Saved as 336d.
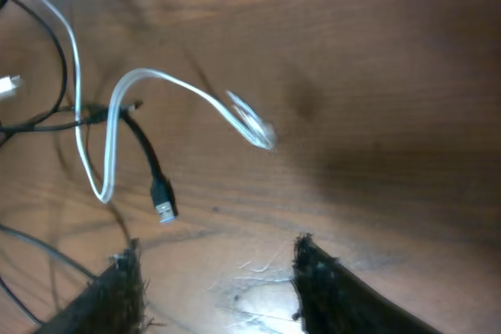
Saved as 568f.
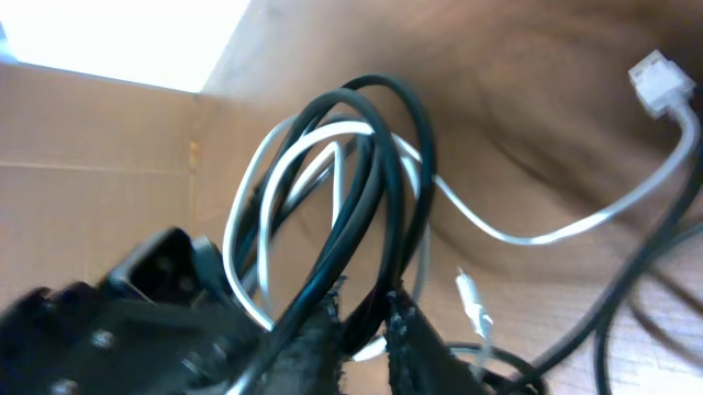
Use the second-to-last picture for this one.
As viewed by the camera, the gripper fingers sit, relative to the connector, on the right.
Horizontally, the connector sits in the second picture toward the right.
